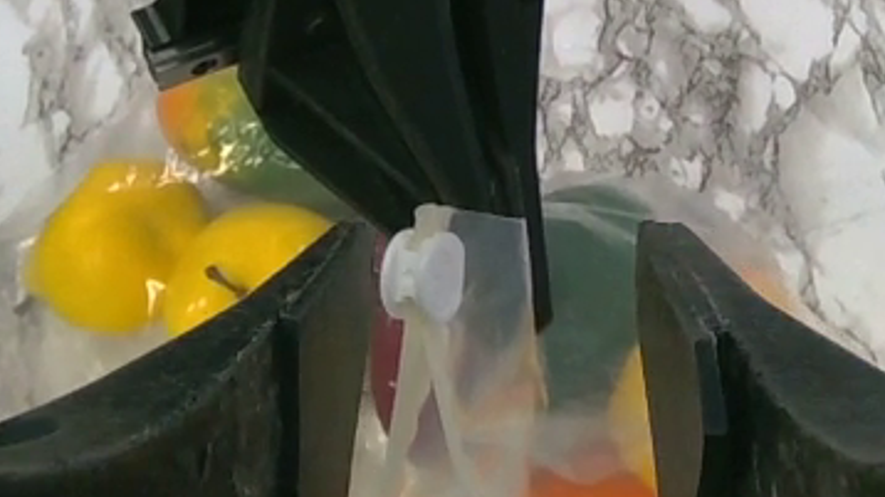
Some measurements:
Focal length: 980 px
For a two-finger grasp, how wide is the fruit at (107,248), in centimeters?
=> Somewhere near 5.0 cm.
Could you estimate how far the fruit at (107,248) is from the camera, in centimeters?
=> It's 38.3 cm away.
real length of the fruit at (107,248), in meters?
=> 0.073 m or so.
